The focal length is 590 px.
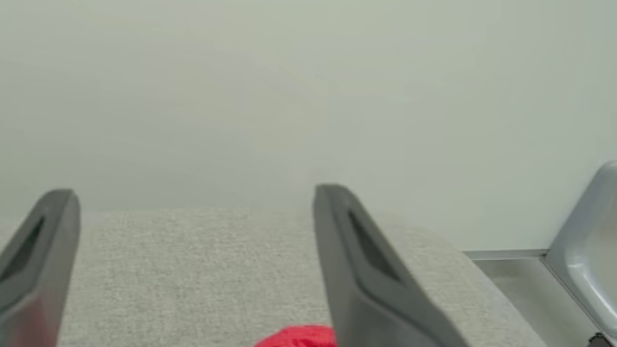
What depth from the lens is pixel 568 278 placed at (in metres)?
1.003

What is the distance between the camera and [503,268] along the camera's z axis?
1.043 meters

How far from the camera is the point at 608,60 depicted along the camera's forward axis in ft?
2.553

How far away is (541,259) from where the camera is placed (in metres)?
1.009

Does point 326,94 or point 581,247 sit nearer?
point 326,94

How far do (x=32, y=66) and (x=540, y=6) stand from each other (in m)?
0.542

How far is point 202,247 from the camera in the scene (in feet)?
1.195

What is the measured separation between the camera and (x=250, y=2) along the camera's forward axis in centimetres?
57.9

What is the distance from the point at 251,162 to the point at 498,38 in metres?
0.304

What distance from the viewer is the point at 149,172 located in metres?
0.657

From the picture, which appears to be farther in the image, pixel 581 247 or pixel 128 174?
pixel 581 247

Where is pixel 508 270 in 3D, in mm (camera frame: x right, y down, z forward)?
(315, 156, 1052)

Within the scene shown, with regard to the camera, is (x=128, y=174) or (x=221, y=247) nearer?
(x=221, y=247)

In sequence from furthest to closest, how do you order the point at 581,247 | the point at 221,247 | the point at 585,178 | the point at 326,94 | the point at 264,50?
the point at 581,247, the point at 585,178, the point at 326,94, the point at 264,50, the point at 221,247

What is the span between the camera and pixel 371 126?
2.375ft

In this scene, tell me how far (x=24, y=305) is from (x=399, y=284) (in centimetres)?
5.3

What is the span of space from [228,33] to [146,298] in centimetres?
35.0

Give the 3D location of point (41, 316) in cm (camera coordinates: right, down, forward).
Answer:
(-4.0, 2.2, 8.3)

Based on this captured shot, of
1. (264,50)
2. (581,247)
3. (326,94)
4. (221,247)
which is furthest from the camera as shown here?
(581,247)

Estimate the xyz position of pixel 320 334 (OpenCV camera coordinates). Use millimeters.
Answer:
(5, 75, 286)

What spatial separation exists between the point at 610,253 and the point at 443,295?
1067 mm

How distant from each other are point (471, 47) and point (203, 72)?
0.988 feet

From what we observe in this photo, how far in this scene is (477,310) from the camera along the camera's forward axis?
0.384 meters
